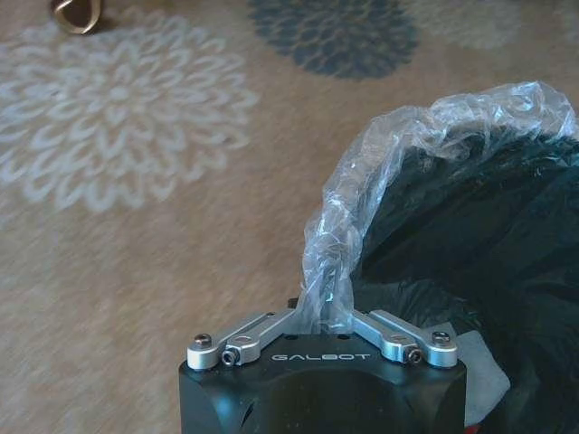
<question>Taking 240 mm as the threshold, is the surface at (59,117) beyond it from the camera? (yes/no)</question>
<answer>Yes</answer>
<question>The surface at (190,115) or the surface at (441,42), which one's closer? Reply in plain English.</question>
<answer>The surface at (190,115) is the nearer one.</answer>
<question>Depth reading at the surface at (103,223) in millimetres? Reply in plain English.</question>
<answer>The depth is 491 mm.</answer>
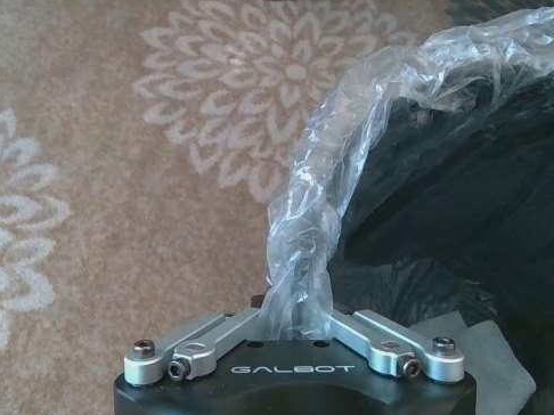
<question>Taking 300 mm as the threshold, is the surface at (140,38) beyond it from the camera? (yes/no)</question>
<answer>Yes</answer>
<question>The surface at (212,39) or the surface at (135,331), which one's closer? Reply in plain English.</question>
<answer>The surface at (135,331) is the nearer one.</answer>
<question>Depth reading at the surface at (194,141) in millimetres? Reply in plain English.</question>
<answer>The depth is 583 mm.</answer>
